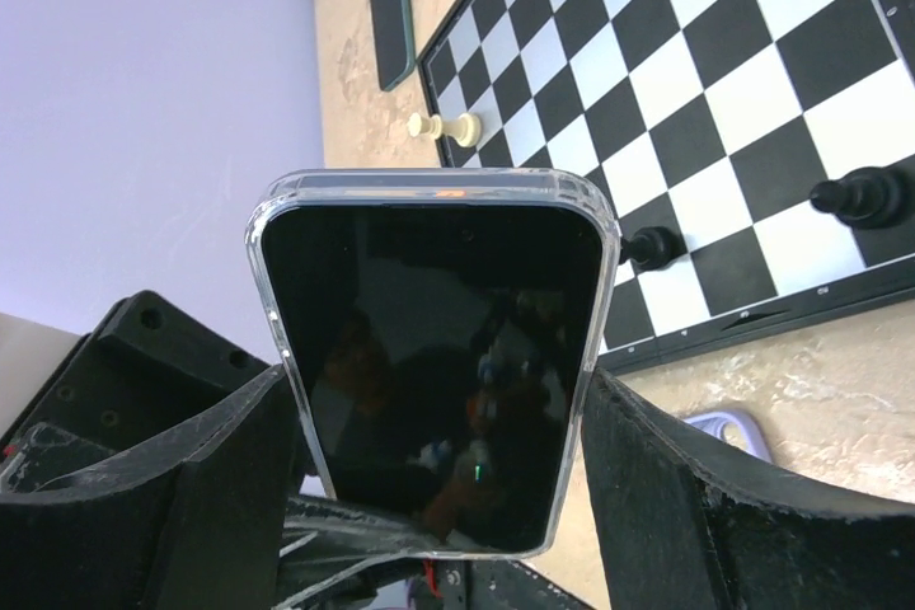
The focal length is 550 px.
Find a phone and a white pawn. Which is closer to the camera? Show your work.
Phone: pixel (433, 272), depth: about 11.2 cm
White pawn: pixel (433, 126), depth: about 41.0 cm
Comparison: 11.2 < 41.0
Closer to the camera: phone
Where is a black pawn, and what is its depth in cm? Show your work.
Location: (860, 197)
Edge pixels: (857, 169), (857, 228)
Size in the image = 228 - 169 = 59 px
Real size: about 2.2 cm
Distance = focal length * real size / size in the image = 550 * 2.2 / 59 = 20.5 cm
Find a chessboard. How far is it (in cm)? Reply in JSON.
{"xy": [714, 104], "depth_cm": 26.5}
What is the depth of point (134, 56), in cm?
69.1
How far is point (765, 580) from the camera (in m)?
0.06
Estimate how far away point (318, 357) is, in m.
0.13
